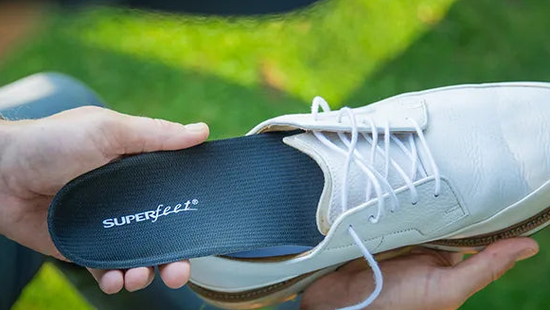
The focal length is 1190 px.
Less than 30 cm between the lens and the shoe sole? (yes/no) no
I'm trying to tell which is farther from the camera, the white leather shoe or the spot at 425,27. the spot at 425,27
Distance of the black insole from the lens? around 78.7 cm
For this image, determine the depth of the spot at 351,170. around 79.4 cm
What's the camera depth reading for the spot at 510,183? around 79.4 cm
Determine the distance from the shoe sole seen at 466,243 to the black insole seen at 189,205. around 19.4 cm
